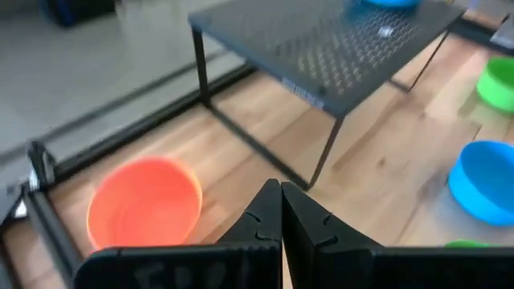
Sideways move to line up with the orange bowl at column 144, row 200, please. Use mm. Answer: left by 151 mm
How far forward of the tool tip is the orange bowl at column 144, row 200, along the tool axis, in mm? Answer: 180 mm
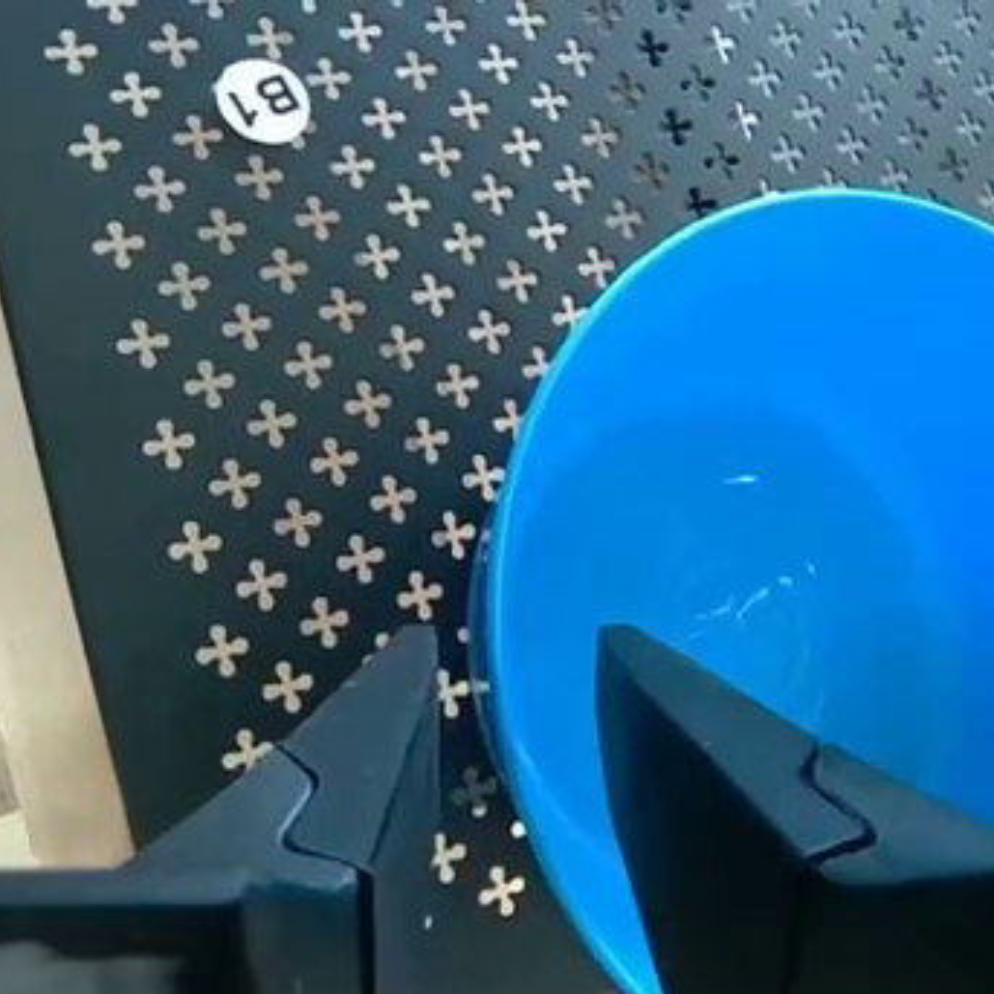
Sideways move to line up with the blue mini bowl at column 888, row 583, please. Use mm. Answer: right by 67 mm
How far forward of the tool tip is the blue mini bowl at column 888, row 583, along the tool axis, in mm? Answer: 55 mm
